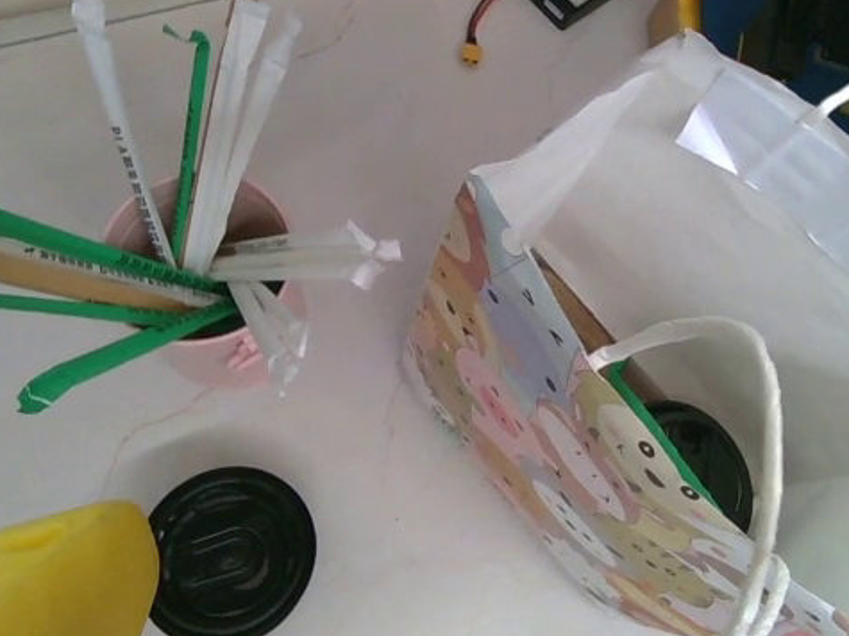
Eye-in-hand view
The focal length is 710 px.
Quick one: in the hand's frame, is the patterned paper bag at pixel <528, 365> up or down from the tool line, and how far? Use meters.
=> Move 0.06 m down.
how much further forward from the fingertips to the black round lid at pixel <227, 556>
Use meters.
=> 0.21 m.
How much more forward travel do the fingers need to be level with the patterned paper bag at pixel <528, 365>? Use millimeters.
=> 141 mm forward.
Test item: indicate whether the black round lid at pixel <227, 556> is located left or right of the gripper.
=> From what I can see, left.
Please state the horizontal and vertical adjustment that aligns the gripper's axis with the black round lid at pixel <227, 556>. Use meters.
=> The gripper should go 0.15 m left and 0.23 m down.
